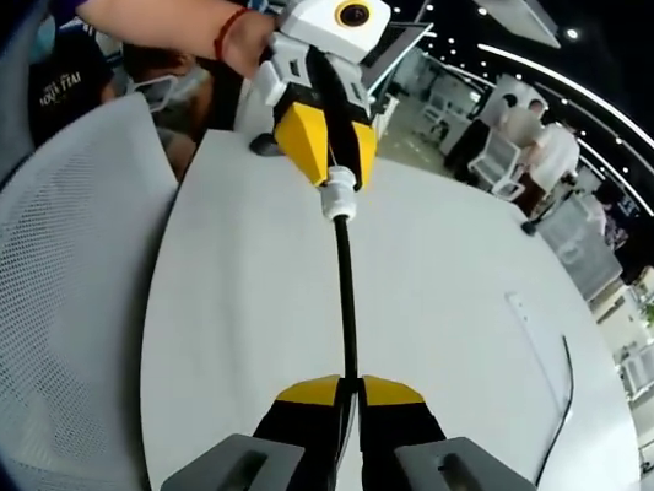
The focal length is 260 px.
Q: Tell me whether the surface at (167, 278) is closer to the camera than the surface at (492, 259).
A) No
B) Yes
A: B)
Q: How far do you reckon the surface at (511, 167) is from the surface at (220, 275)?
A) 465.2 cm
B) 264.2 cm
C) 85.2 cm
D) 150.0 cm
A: B)
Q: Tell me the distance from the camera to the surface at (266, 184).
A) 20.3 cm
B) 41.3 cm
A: B)
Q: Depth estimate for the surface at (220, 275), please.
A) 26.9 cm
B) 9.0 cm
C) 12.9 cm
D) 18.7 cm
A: A)
